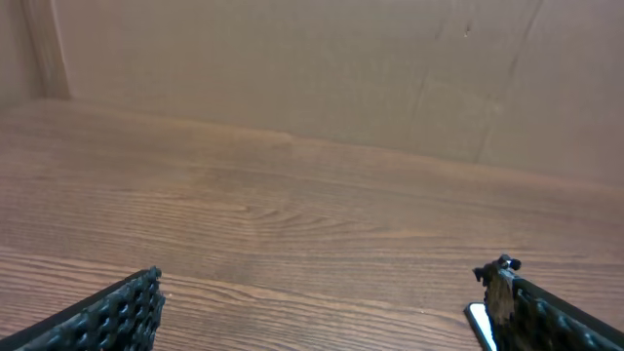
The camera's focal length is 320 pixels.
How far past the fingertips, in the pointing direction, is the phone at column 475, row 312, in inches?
5.6

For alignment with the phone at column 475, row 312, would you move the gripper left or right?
right

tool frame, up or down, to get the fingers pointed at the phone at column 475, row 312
down

